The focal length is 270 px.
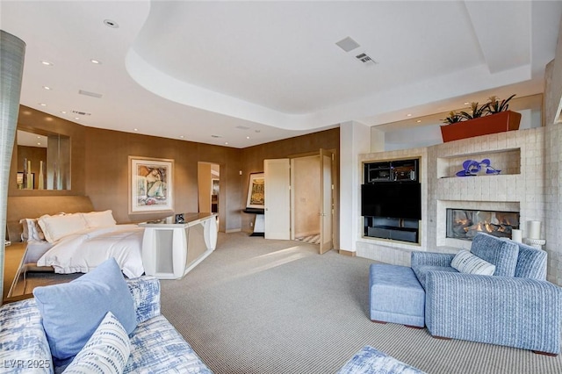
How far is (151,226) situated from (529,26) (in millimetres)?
5460

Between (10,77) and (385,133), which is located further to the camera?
(385,133)

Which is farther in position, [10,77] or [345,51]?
[345,51]

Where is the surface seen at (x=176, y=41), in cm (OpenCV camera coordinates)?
(-130, -181, 334)

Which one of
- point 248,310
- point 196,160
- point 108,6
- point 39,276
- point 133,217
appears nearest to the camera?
point 108,6

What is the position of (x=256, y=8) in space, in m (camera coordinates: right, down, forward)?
(-0.25, -1.82, 2.72)

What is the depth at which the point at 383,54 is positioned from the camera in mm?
3705

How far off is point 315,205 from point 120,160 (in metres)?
5.68

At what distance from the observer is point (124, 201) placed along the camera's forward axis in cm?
668

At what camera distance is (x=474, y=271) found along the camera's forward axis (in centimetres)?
264

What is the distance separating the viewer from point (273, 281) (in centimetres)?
415

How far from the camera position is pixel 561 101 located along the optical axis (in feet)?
8.63

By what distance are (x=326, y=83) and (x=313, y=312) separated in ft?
12.0

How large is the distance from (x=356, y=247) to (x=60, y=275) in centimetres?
547

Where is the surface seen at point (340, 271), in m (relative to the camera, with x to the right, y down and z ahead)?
(1.03, 1.47, 4.65)

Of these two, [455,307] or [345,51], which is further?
[345,51]

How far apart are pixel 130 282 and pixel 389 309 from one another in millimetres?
2496

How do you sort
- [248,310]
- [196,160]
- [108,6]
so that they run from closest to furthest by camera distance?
[108,6], [248,310], [196,160]

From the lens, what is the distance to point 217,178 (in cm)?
1262

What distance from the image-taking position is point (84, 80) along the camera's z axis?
143 inches

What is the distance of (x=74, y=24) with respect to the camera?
246 centimetres

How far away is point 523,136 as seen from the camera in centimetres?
379

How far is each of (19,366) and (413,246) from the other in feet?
17.8
